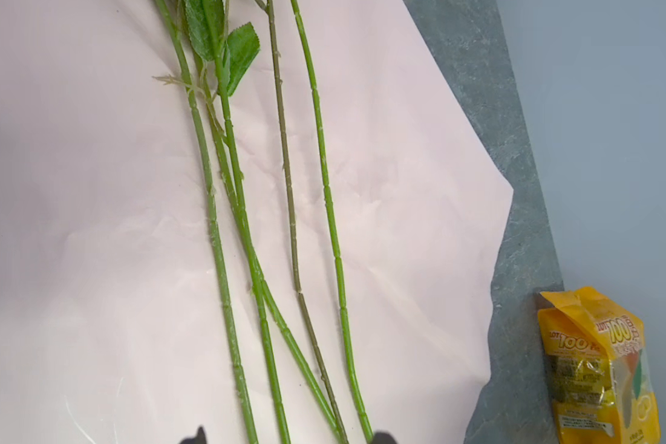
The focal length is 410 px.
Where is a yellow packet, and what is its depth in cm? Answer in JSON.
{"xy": [592, 336], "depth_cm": 44.4}
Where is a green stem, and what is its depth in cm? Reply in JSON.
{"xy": [350, 364], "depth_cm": 29.7}
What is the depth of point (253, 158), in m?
0.287
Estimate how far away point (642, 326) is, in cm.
49.7
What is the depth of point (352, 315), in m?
0.315
